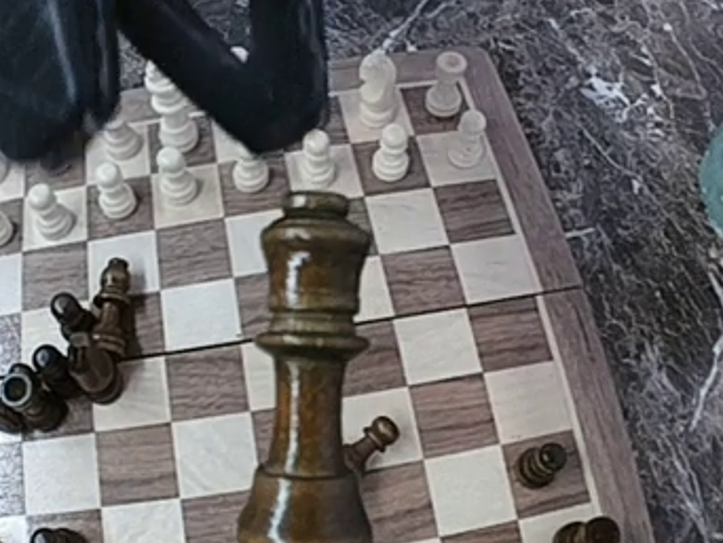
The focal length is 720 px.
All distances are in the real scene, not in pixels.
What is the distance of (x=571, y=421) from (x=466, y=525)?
0.059 m

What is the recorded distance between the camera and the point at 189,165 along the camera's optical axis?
32.0 centimetres

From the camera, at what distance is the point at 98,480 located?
0.252m

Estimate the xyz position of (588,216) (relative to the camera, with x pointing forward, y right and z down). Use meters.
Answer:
(0.350, 0.113, -0.028)

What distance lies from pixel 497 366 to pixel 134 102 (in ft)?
0.691

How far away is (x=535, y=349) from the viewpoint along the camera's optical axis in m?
0.288

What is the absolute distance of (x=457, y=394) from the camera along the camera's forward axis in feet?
0.912

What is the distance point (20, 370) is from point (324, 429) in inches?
7.81

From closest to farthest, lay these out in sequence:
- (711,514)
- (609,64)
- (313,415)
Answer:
(313,415) < (711,514) < (609,64)

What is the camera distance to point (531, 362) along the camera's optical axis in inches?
11.24

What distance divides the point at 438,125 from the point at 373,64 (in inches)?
1.93

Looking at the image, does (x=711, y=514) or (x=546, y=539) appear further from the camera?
(x=711, y=514)

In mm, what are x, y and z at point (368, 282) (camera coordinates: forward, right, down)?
(297, 3, 4)

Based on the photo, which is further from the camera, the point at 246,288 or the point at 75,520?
the point at 246,288

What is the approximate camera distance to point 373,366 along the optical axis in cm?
28.1

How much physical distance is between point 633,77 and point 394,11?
0.475ft

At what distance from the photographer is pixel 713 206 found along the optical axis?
1.147 feet

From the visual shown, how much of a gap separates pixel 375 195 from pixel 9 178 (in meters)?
0.172

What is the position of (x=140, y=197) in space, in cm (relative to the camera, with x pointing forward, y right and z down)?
(31.1, -9.8, -3.3)

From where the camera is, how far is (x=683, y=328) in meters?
0.326

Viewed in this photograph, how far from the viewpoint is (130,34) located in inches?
4.73

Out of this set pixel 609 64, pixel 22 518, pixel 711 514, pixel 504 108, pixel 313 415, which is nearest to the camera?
pixel 313 415

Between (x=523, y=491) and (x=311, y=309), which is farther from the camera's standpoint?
(x=523, y=491)
